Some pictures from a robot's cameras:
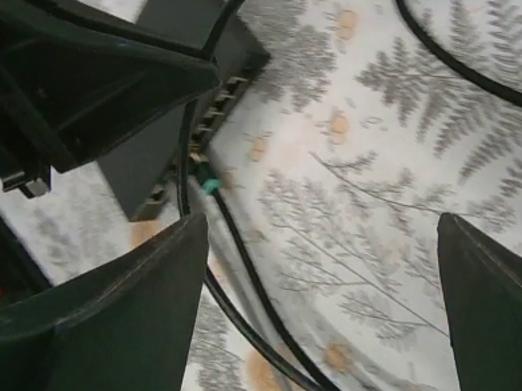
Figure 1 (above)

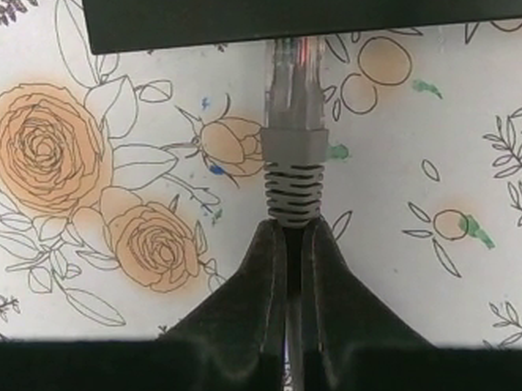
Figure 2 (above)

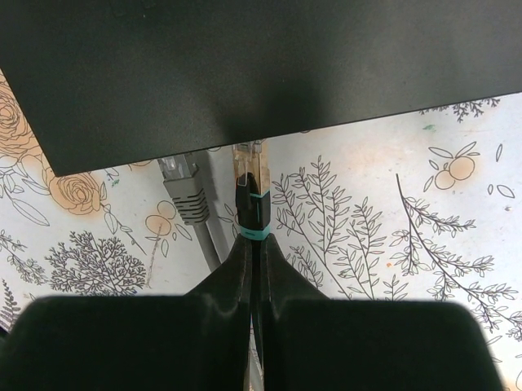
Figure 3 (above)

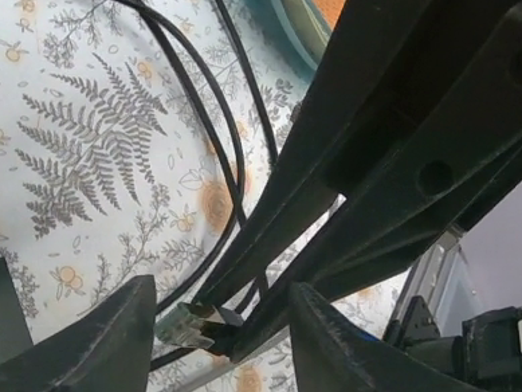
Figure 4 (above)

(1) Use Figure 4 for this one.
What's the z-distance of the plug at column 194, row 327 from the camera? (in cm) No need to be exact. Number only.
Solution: 15
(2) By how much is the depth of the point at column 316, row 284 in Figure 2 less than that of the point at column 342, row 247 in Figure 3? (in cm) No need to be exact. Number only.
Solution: 5
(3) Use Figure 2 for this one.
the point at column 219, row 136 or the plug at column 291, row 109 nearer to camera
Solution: plug at column 291, row 109
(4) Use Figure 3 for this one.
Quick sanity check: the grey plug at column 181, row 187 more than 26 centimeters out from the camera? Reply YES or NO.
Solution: NO
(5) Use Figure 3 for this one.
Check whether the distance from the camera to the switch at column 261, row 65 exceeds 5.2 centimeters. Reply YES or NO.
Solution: YES
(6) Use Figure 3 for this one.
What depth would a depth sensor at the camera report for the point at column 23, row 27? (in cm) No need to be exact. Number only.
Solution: 10
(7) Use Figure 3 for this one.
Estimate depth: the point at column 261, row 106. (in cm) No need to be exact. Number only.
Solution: 10
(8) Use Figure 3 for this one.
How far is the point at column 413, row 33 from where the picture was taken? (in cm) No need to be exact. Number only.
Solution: 9
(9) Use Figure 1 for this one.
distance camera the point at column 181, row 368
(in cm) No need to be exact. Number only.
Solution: 13
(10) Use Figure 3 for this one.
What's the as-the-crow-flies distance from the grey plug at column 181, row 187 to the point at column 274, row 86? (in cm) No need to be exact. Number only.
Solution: 5
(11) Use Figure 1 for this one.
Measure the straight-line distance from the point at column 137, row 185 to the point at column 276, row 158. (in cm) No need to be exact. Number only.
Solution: 11
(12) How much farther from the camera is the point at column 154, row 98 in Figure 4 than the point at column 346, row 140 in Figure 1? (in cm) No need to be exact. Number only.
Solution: 11
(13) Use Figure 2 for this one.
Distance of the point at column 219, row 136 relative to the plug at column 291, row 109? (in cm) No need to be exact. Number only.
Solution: 3
